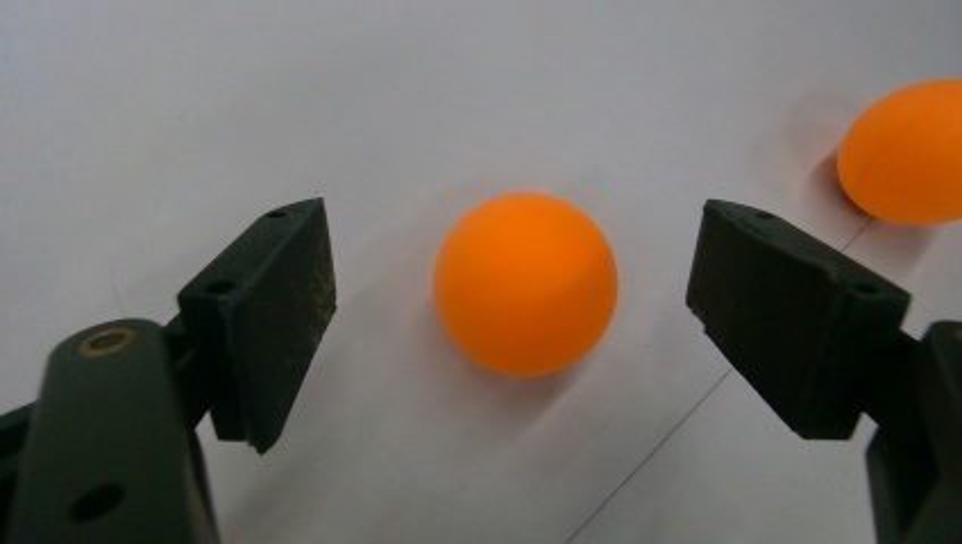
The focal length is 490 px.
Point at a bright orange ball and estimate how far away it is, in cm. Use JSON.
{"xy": [525, 273], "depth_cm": 9.3}
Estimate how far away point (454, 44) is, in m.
0.155
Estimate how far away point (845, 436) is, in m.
0.076
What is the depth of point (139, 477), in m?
0.047
